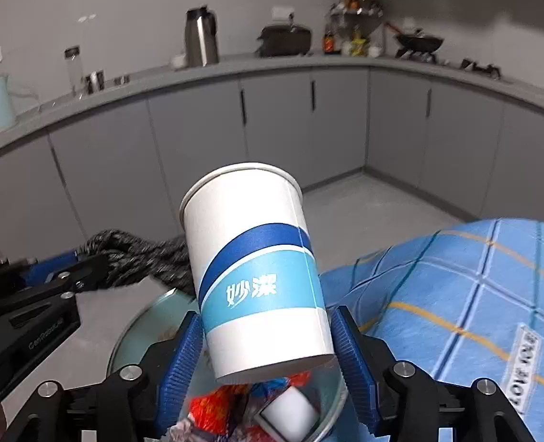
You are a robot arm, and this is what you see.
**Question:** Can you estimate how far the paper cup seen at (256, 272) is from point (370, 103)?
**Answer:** Approx. 1775 millimeters

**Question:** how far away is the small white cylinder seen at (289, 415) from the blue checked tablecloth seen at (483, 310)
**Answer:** Approx. 223 millimeters

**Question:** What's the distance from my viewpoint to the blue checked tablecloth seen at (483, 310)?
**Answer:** Approx. 222 millimeters

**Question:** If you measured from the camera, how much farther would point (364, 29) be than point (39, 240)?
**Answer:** Approx. 956 millimeters

